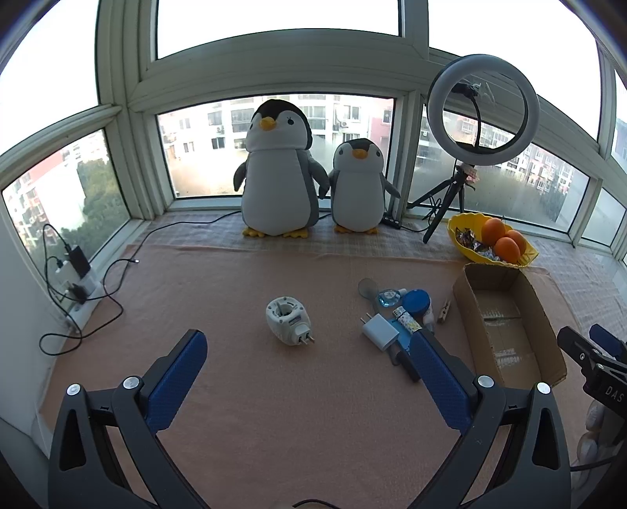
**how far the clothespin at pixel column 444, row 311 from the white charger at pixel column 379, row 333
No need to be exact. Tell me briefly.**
~14 cm

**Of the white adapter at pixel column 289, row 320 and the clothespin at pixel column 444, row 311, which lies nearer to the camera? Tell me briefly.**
The white adapter, it seems.

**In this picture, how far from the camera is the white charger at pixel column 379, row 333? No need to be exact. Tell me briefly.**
Somewhere near 32 cm.

